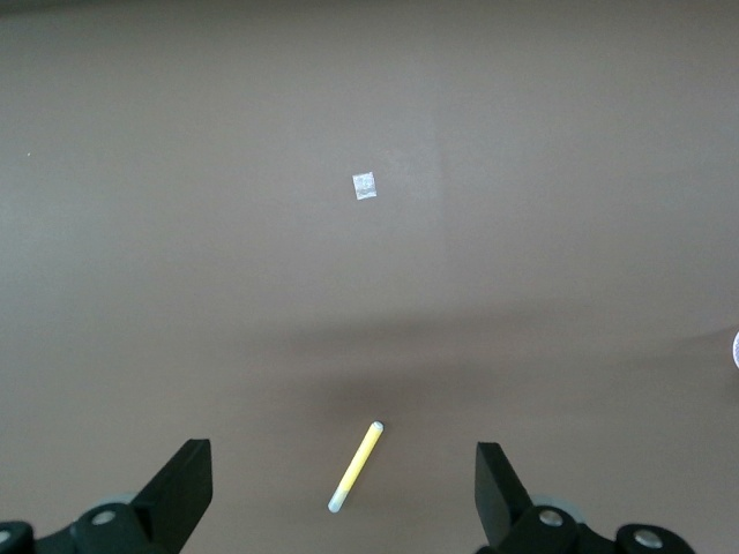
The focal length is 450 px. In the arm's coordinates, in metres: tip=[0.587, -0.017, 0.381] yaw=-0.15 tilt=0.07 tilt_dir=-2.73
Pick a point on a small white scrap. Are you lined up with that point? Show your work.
Small white scrap: pixel (365, 189)
Where the gripper would land: (384, 292)
Gap right in the picture ≈ -0.020 m
Gap up in the picture ≈ 0.124 m
Picture right, in the arm's axes = (cos(yaw), sin(yaw)) = (cos(-0.15), sin(-0.15)) = (0.989, -0.149)
Picture up, in the arm's axes = (-sin(yaw), cos(yaw)) = (0.149, 0.989)
Move = gap right × picture right + gap up × picture up = -0.020 × (0.989, -0.149) + 0.124 × (0.149, 0.989) = (-0.001, 0.126) m
New position = tip + move = (0.587, -0.017) + (-0.001, 0.126) = (0.586, 0.109) m
Distance to move = √((-0.001)² + 0.126²) = 0.126 m
Lined up (within 0.02 m)? 0.126 ≥ 0.02, so no
